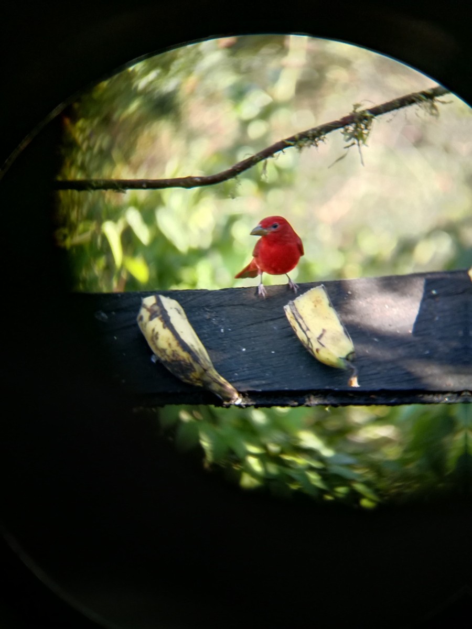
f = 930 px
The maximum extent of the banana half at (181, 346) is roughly 16 cm.
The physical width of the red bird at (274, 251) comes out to 6 cm.
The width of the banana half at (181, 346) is 5 cm.
